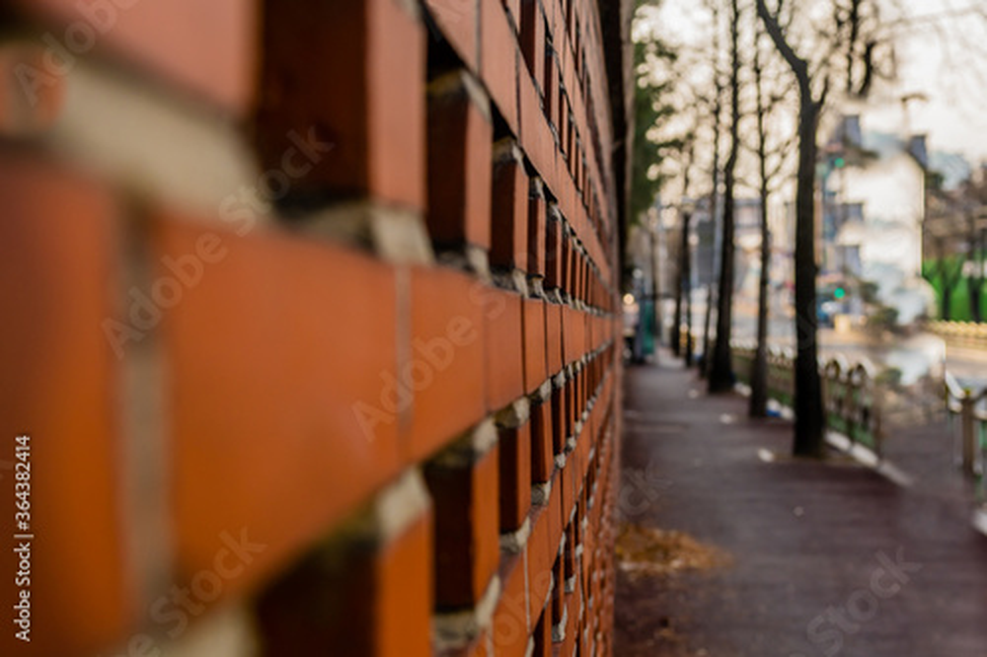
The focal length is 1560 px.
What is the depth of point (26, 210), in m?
0.267
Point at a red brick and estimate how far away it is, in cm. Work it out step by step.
Position in the image: (277, 389)
Edge pixels: (257, 579), (285, 239)
Size in the image = √((285 − 257)² + (579 − 239)²) = 341 px
Physical size ≈ 5.9 cm
Depth = focal length × physical size / size in the image = 1560 × 5.9 / 341 = 27.0 cm
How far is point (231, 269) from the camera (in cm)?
27.0
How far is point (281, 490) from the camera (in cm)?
27.1
